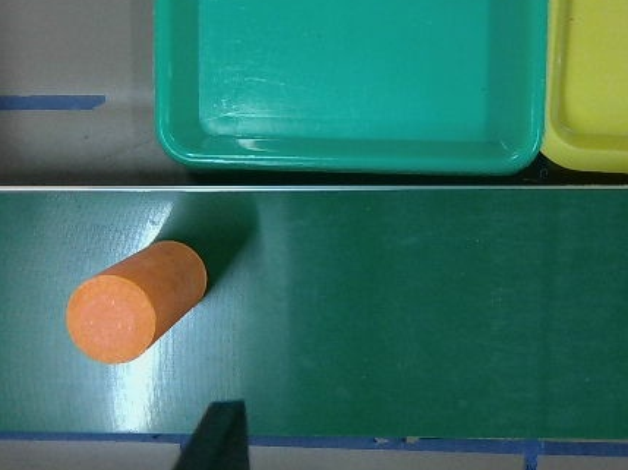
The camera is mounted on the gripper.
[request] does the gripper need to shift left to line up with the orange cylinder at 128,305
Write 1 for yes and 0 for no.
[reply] 1
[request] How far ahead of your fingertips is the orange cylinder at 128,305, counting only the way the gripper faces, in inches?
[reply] About 7 inches, forward only.
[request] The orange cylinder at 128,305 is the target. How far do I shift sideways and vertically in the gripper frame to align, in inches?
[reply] It's 6 inches left and 1 inch down.
